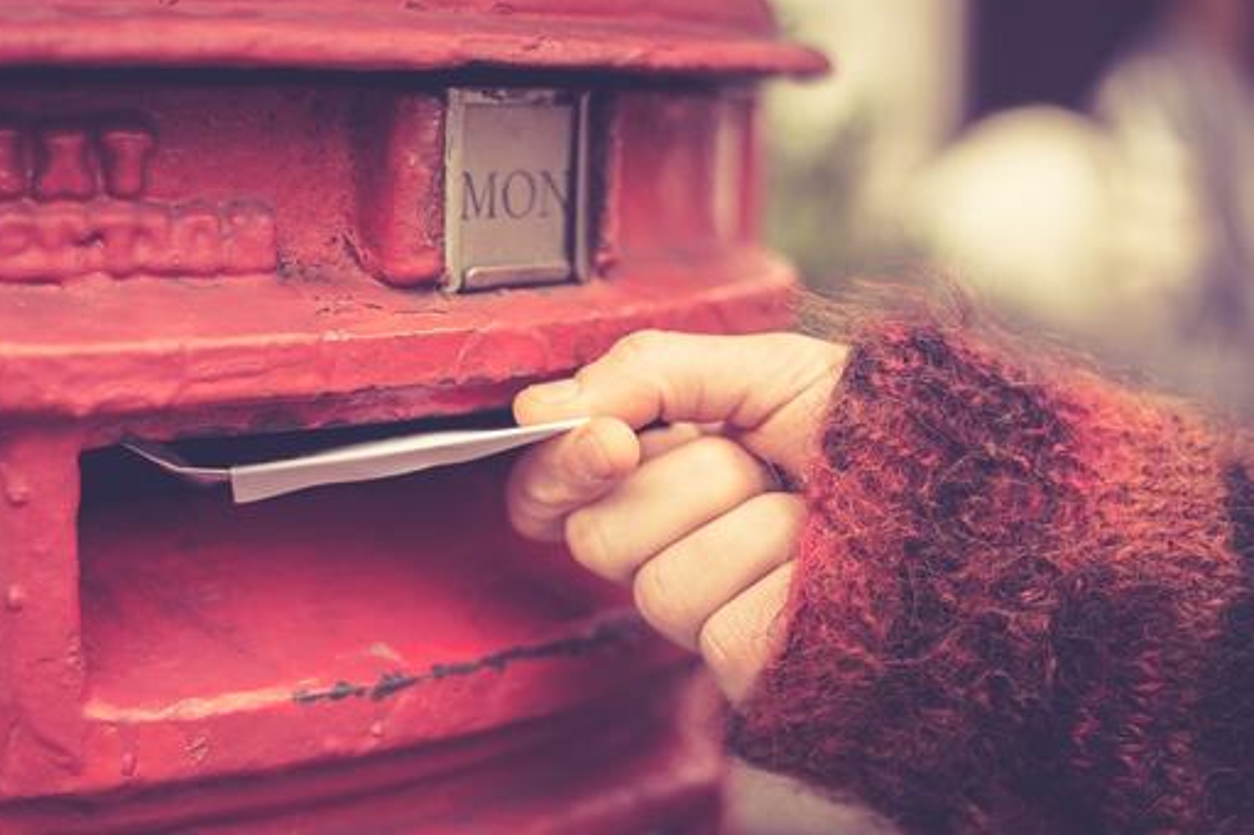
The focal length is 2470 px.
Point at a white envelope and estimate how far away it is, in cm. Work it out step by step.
Position in the image: (353, 461)
Edge pixels: (133, 451), (584, 422)
Span in the image = √((584 - 133)² + (451 - 422)²) = 452 px
True span ≈ 11.6 cm
Depth = focal length × true span / span in the image = 2470 × 11.6 / 452 = 63.4 cm
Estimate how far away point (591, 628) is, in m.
0.705
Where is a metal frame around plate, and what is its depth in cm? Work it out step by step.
Position in the image: (456, 192)
Edge pixels: (505, 285), (518, 89)
Span in the image = √((518 - 505)² + (285 - 89)²) = 196 px
True span ≈ 5.3 cm
Depth = focal length × true span / span in the image = 2470 × 5.3 / 196 = 66.8 cm
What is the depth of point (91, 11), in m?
0.617
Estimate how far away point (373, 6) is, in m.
0.646
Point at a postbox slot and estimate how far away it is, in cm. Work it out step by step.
Position in the image: (314, 584)
Edge pixels: (84, 584), (628, 603)
Span in the image = √((628 - 84)² + (603 - 584)²) = 544 px
True span ≈ 15.0 cm
Depth = focal length × true span / span in the image = 2470 × 15.0 / 544 = 68.1 cm
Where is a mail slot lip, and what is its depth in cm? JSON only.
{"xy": [302, 344], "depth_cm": 63.0}
